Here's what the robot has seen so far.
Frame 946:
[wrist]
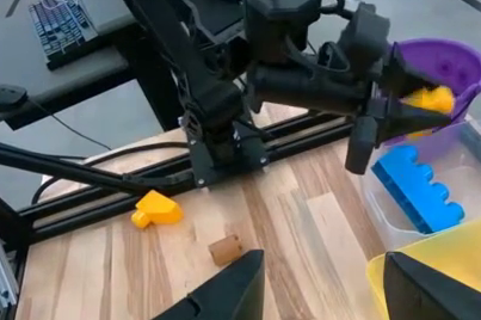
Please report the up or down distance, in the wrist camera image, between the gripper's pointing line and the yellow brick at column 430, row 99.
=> Up 1.0cm
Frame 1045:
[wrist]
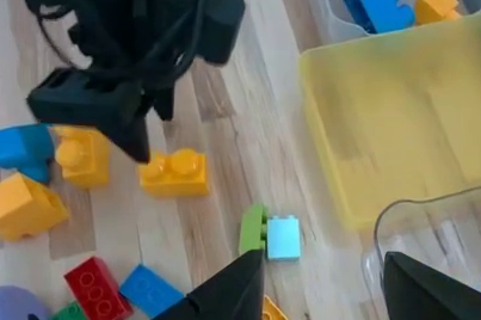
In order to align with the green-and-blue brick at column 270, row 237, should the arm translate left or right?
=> Left
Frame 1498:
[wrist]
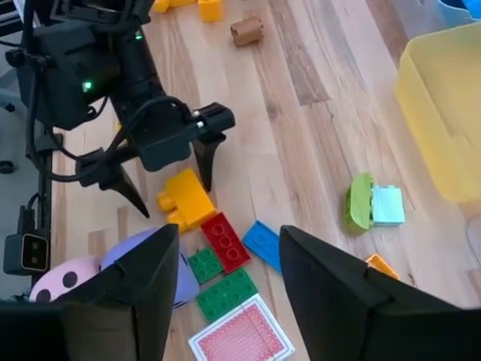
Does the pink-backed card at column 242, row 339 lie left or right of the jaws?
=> Right
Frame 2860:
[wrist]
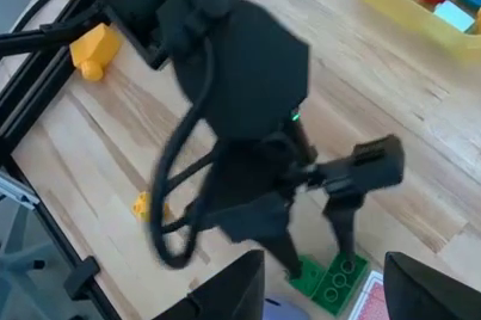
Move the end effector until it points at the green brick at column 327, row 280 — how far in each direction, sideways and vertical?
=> Right 2.7cm / down 15.6cm
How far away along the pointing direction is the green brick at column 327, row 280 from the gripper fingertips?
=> 24.0cm
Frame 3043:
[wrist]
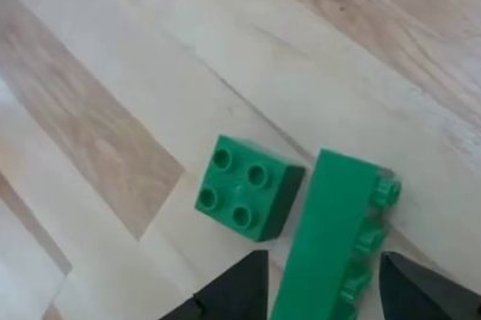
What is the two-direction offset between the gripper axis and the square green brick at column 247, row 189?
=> Left 2.6cm / up 0.8cm
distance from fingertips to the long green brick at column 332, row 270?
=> 1.2cm
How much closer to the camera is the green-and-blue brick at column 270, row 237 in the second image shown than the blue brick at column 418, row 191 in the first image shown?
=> 13.0cm
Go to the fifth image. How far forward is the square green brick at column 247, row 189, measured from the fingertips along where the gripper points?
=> 4.1cm
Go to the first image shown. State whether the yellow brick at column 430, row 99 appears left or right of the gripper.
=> Right
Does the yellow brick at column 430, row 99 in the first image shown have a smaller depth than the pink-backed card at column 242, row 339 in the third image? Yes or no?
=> No
